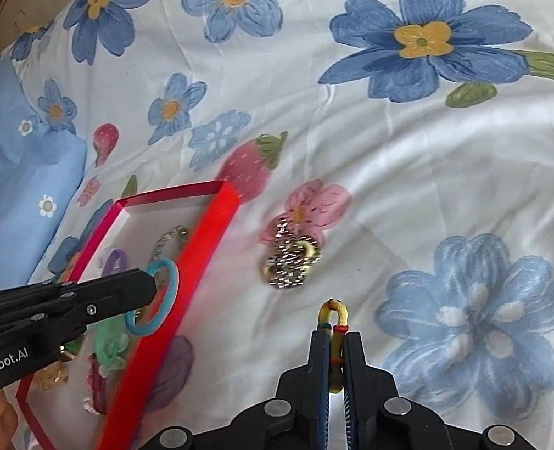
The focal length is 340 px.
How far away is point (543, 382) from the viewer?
102 mm

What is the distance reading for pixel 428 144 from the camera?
9.54 inches

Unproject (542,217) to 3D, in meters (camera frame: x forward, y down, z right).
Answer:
(0.151, -0.008, 0.152)

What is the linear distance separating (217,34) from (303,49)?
14.6cm

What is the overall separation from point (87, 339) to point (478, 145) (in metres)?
0.40

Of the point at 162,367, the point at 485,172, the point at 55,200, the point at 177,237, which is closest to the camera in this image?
the point at 485,172

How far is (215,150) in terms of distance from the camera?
46.0cm

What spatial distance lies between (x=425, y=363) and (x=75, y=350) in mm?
327

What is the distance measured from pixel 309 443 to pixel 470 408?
9.7 centimetres

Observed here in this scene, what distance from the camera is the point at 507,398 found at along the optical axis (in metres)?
0.11

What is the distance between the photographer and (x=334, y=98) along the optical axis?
0.37 metres

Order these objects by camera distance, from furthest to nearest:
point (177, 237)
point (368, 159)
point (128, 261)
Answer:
1. point (128, 261)
2. point (177, 237)
3. point (368, 159)

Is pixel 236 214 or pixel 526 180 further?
pixel 236 214

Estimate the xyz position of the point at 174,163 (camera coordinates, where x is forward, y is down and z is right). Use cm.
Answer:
(50.2, -9.6, -15.9)

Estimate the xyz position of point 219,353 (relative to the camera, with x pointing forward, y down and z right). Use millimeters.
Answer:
(209, 83, -40)

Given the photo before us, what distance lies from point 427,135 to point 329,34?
0.29 m

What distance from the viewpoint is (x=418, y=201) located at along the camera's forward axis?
0.21 metres

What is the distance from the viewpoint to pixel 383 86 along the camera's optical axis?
0.34m

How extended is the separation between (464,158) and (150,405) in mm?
287

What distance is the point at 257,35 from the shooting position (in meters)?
0.47

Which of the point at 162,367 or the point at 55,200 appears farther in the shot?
the point at 55,200

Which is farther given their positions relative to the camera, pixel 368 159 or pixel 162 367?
pixel 368 159

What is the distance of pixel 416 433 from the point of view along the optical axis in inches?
2.40
